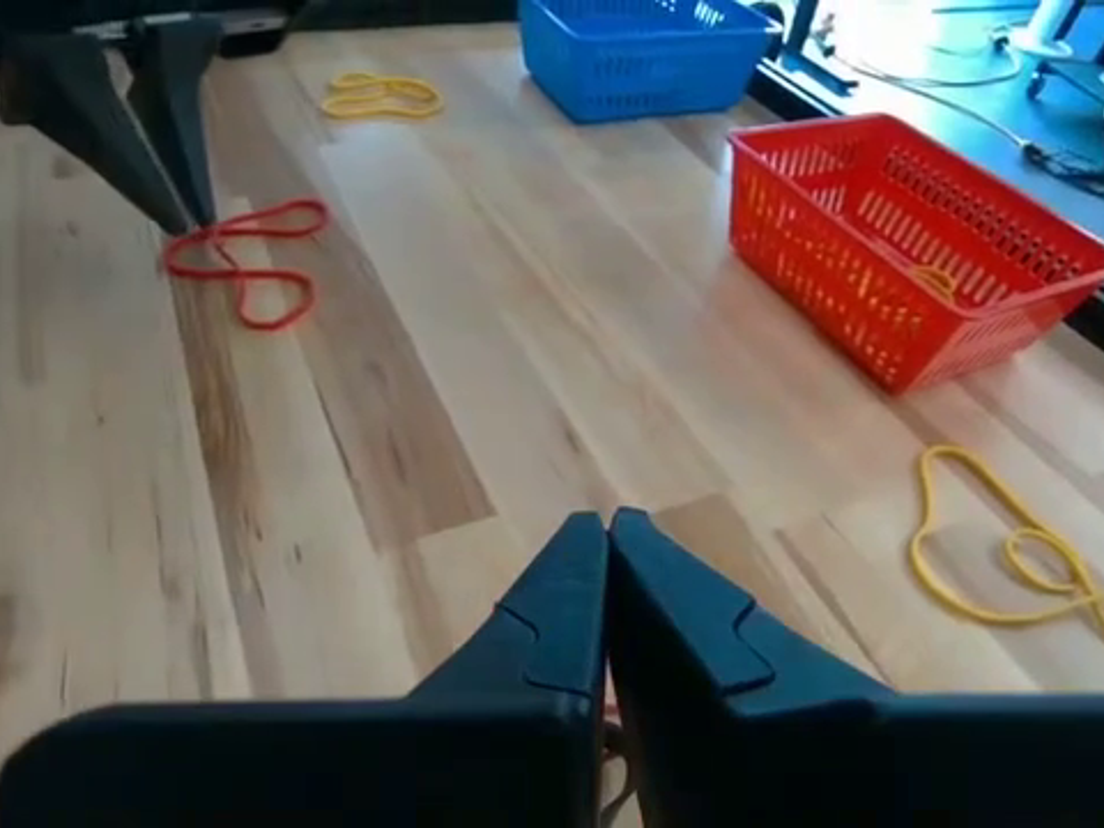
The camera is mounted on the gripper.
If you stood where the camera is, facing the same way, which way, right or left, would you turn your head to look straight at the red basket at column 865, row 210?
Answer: right
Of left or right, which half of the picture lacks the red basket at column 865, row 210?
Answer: left
